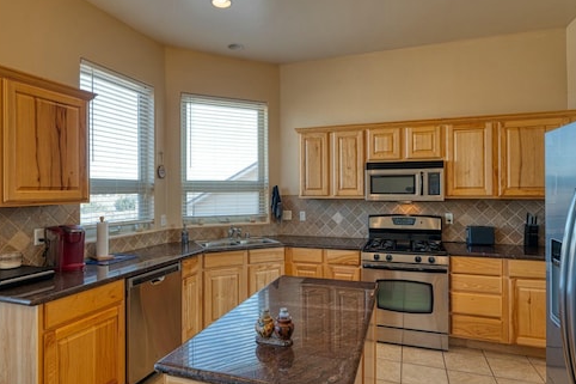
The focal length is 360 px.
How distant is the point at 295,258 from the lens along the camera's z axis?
3.85m

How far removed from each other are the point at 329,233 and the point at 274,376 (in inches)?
130

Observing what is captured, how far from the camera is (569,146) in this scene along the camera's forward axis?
153cm

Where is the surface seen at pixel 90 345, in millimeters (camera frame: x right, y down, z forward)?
(-1231, 952, 2235)

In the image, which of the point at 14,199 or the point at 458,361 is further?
the point at 458,361

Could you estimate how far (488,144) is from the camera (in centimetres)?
344

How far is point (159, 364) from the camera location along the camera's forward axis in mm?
1150

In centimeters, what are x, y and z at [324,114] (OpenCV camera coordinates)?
(45, -95, 439)

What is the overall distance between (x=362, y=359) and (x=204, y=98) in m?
3.45

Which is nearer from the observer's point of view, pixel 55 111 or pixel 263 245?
pixel 55 111

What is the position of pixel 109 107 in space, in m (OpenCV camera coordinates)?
(-1.61, -0.77, 3.24)

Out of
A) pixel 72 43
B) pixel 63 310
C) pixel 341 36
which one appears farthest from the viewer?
pixel 341 36

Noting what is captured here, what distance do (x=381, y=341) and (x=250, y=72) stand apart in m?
3.34

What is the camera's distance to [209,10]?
123 inches

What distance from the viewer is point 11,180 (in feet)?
6.90

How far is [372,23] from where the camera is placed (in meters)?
3.41

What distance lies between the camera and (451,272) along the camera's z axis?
3.32 m

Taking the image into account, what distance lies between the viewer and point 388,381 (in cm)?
283

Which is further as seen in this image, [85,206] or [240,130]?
[240,130]

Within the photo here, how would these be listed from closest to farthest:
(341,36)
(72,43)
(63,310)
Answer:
1. (63,310)
2. (72,43)
3. (341,36)

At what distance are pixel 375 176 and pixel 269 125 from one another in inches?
59.3

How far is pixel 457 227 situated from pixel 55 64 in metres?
4.00

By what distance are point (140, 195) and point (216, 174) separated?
2.97 ft
